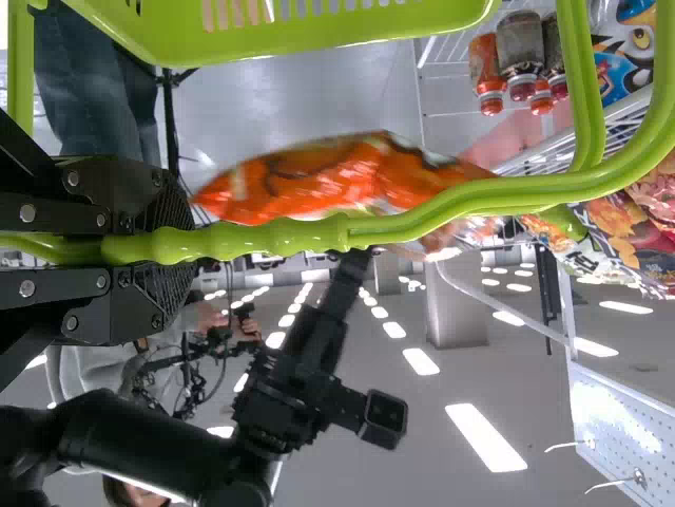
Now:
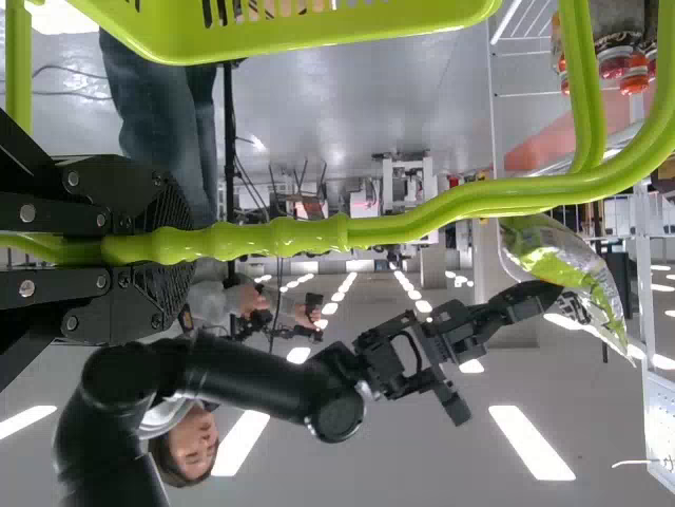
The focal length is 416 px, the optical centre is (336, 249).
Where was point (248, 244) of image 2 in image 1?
moved
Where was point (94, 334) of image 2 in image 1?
on the gripper
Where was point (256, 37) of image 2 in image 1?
moved
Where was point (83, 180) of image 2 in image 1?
on the gripper
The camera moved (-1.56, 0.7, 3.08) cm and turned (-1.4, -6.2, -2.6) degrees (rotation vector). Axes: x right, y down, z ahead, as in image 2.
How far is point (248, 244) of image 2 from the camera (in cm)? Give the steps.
Same point in image 1: it moved, so can't triangulate
Depth by eye ≈ 16.5 cm
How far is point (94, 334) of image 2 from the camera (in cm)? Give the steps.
Same point in image 1: it moves with the camera, so can't triangulate
Depth by eye ≈ 15.3 cm
